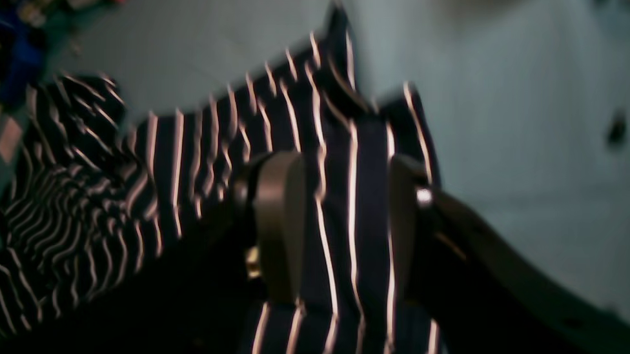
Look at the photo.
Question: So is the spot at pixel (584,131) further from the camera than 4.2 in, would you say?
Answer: Yes

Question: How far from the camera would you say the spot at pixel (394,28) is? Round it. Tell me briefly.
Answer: From the lens, the spot at pixel (394,28) is about 0.27 m away.

